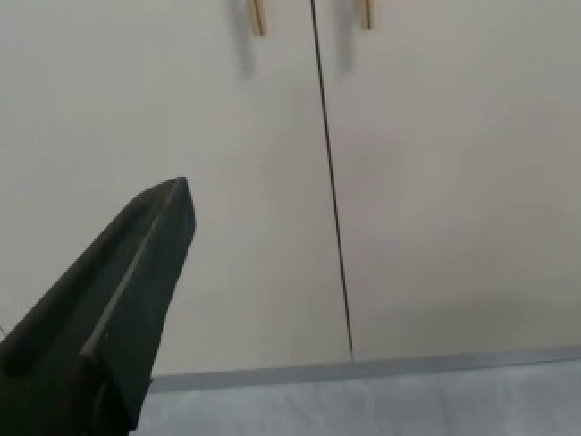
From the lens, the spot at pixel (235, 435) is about 819 mm away.
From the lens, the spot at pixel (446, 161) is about 548 mm away.
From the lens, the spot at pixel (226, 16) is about 468 mm away.
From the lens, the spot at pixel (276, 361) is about 751 mm away.
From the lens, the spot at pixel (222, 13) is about 467 mm away.
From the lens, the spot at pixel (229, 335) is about 719 mm away.
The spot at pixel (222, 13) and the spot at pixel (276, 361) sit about 446 mm from each other.
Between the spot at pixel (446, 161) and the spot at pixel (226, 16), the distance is 237 mm.
